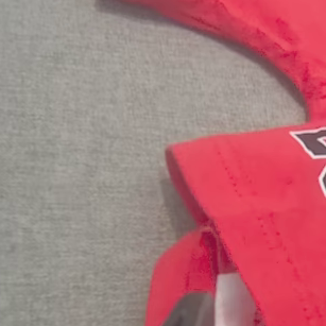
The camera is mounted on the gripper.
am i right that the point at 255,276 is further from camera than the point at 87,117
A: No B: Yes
A

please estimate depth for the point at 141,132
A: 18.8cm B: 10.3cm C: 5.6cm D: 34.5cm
A

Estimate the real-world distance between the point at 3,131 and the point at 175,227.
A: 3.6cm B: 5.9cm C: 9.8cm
B

